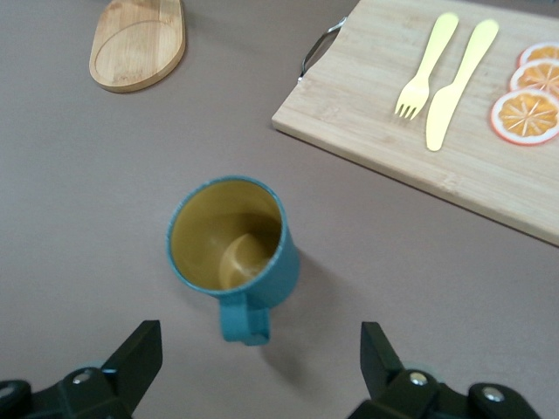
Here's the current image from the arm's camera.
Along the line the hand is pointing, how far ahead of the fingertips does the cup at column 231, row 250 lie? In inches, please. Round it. 6 in.
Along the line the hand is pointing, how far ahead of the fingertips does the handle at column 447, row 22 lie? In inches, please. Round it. 9 in.
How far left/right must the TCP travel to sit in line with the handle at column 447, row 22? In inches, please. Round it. Right 7 in.
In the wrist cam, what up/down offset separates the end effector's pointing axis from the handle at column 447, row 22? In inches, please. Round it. Up 10 in.
